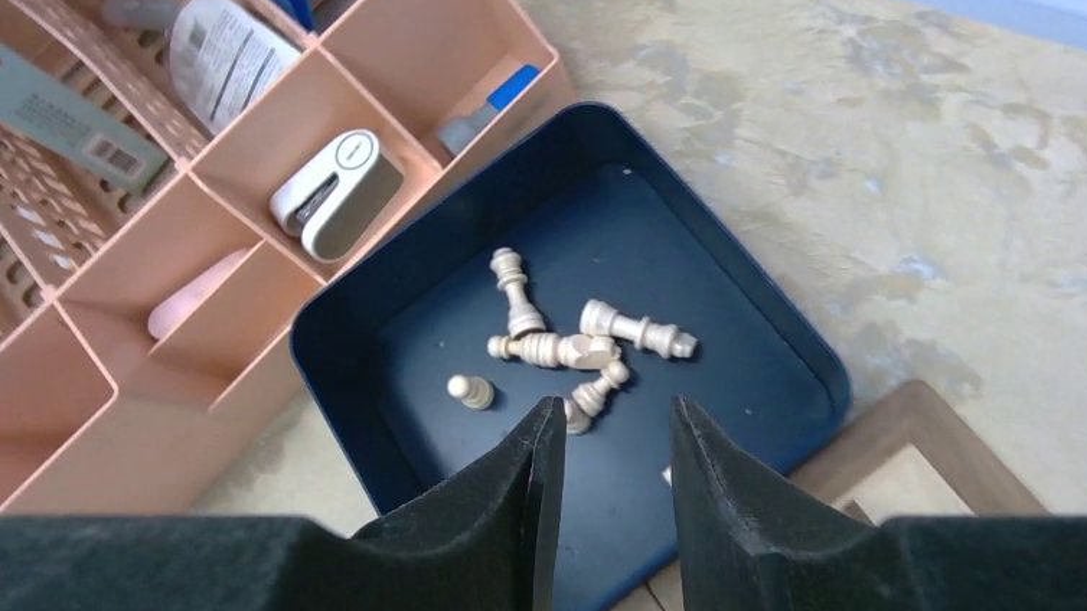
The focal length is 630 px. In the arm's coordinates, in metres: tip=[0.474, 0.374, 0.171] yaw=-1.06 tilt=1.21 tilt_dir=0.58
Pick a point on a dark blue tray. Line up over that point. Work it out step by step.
Dark blue tray: at (578, 198)
Going straight down, the gripper lands at: (680, 474)
Gap right in the image: about -0.049 m
Gap up in the image: about 0.146 m
Image right, in the arm's axes = (cos(yaw), sin(yaw)) = (cos(-1.06), sin(-1.06)) = (0.489, -0.872)
Image up, in the arm's axes = (-sin(yaw), cos(yaw)) = (0.872, 0.489)
Move = gap right * image right + gap up * image up = -0.049 * (0.489, -0.872) + 0.146 * (0.872, 0.489) = (0.103, 0.114) m
Goal = tip + move = (0.474, 0.374) + (0.103, 0.114) = (0.577, 0.488) m
Distance to move = sqrt(0.103^2 + 0.114^2) = 0.154 m
Lined up already (within 0.02 m)? 0.154 >= 0.02, so no
